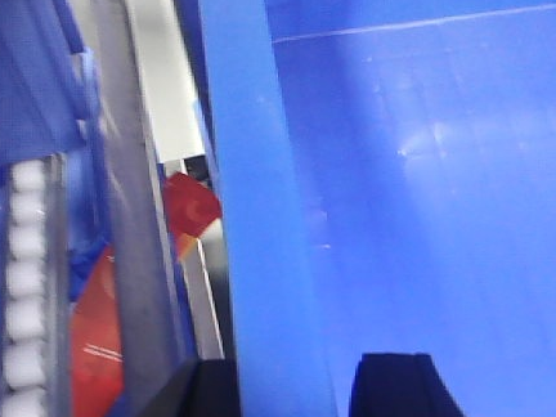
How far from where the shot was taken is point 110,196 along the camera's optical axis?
1.497 ft

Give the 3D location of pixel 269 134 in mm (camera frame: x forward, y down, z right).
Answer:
(143, -17, -2)

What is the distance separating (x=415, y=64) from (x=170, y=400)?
28.5 cm

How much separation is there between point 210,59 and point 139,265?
27.5 cm

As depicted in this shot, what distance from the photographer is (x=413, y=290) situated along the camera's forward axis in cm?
28.0

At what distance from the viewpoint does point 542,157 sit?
0.313 meters

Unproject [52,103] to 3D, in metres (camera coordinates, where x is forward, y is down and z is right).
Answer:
(0.505, -0.082, -0.177)

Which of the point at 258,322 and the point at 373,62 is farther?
the point at 373,62

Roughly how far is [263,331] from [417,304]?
18.2 cm

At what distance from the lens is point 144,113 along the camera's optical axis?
0.497 m

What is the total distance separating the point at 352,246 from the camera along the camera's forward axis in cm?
29.3

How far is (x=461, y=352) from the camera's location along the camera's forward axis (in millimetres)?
263

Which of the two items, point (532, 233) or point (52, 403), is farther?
point (52, 403)

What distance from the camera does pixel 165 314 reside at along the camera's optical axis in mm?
382

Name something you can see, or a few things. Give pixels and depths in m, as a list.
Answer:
- rectangular blue plastic bin [503, 255]: 0.287 m

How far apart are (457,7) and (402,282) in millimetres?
170

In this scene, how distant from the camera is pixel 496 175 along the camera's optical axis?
12.11 inches

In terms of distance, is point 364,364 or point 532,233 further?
point 532,233
